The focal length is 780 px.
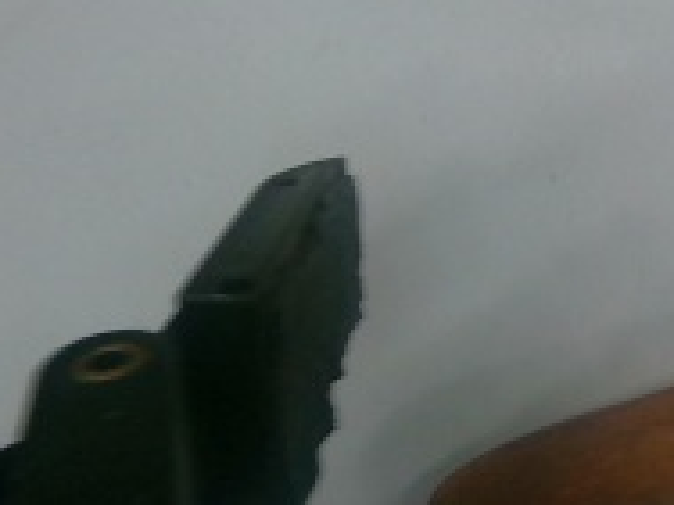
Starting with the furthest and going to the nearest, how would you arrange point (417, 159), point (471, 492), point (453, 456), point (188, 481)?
point (417, 159), point (453, 456), point (471, 492), point (188, 481)

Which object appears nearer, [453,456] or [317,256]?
[317,256]

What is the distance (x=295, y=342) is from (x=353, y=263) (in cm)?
2.6

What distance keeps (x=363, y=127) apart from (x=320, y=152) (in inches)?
0.45

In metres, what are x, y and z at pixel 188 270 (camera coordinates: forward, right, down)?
(0.176, -0.031, 0.003)

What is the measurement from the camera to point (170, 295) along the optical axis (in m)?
0.174

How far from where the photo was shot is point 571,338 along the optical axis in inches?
5.95

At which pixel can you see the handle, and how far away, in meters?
(607, 492), 0.122 meters

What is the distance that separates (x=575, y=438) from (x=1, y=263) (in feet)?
0.426

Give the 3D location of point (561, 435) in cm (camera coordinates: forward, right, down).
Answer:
(12.8, 3.8, 3.1)

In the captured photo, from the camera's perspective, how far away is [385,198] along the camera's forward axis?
172 millimetres

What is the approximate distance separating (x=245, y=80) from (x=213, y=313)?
128 millimetres

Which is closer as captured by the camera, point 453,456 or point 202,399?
point 202,399

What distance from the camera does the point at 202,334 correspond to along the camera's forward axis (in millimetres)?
75

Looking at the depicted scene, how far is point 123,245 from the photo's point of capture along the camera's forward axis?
0.182 m

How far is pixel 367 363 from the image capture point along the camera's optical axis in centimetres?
15.9

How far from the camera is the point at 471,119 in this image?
0.175 meters

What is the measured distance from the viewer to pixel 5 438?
169mm
